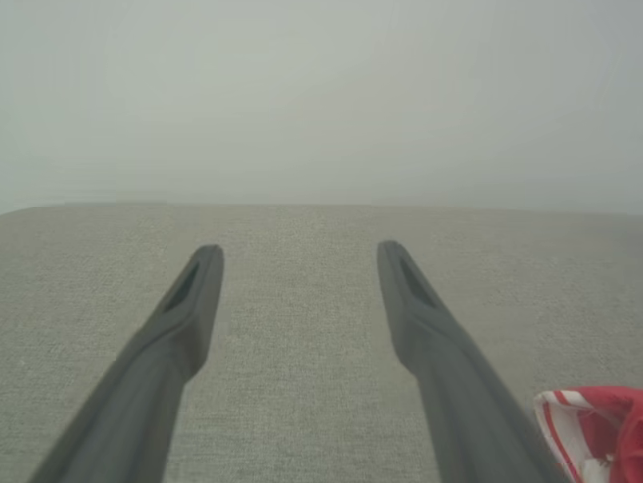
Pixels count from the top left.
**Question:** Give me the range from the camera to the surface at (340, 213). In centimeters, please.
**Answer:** The surface at (340, 213) sits 44.9 cm from the camera.

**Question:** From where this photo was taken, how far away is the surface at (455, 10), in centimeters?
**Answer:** In camera coordinates, the surface at (455, 10) has a depth of 52.1 cm.

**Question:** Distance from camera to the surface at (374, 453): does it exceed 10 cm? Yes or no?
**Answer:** yes

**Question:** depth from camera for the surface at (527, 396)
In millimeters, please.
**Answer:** The depth of the surface at (527, 396) is 238 mm.

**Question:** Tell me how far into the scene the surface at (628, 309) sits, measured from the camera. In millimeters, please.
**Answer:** The surface at (628, 309) sits 308 mm from the camera.

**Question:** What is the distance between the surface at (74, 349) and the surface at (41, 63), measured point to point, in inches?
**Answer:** The surface at (74, 349) and the surface at (41, 63) sit about 19.7 in from each other.

